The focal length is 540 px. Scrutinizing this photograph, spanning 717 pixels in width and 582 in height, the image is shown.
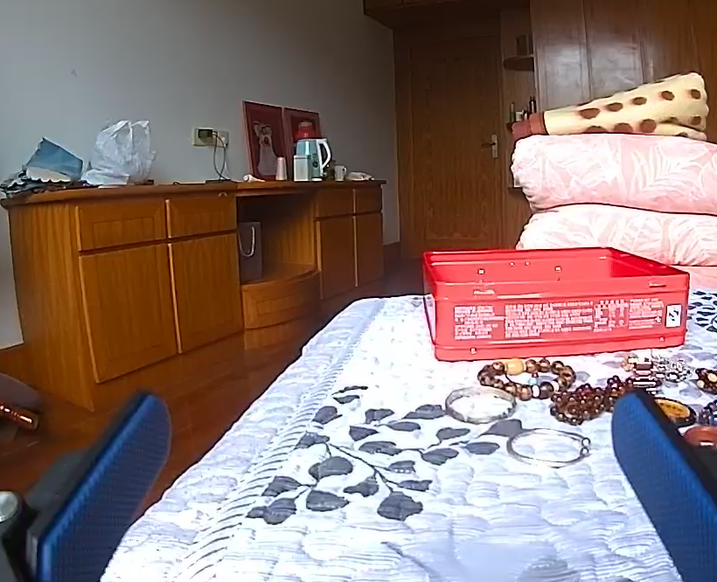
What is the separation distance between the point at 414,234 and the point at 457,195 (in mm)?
513

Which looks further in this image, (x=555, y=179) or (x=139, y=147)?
(x=139, y=147)

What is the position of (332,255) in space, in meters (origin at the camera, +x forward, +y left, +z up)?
(2.823, 0.136, 0.185)

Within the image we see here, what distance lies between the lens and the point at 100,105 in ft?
6.381

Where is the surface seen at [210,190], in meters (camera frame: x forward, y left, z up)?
(1.948, 0.560, 0.368)

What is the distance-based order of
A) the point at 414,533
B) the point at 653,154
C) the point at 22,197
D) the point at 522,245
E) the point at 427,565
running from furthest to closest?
the point at 22,197, the point at 522,245, the point at 653,154, the point at 414,533, the point at 427,565

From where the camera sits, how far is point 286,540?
0.720ft

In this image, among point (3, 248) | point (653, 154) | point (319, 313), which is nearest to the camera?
point (653, 154)

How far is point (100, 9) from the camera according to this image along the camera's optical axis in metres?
1.849

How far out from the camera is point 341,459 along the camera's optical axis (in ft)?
0.964

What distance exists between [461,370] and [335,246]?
2.430 meters

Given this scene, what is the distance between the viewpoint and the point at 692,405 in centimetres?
32.2

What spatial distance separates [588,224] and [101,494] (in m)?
1.270

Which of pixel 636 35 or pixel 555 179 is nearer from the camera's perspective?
pixel 555 179

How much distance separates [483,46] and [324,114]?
5.092 ft

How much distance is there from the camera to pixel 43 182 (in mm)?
1452

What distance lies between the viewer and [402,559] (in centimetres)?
20.4

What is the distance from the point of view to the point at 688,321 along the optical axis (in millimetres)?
515

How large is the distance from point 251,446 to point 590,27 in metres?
3.851

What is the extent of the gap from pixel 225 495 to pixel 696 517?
0.234m

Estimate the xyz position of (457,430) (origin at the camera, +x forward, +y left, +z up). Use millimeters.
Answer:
(325, -61, -88)

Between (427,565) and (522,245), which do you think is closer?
(427,565)

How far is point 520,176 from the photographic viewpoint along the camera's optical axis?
1.264 m
